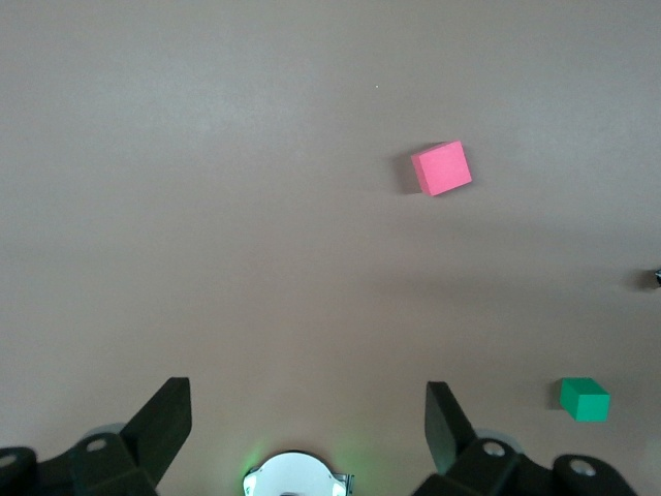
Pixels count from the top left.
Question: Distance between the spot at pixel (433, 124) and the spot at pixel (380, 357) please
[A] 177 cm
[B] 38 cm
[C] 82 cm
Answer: B

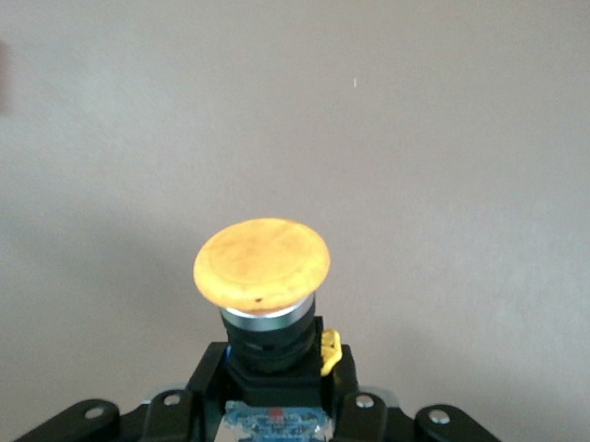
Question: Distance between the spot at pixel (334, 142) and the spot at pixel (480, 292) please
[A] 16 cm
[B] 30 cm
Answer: A

